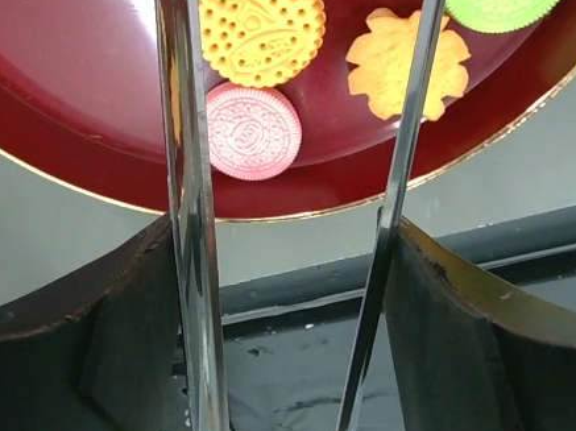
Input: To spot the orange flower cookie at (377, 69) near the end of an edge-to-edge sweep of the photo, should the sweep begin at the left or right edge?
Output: Left
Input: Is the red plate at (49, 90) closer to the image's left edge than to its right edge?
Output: Yes
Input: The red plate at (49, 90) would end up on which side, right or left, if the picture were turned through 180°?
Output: Right
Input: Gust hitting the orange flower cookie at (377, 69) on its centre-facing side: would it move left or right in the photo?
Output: Right
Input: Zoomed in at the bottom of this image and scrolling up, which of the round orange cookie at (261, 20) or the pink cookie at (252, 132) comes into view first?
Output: The pink cookie
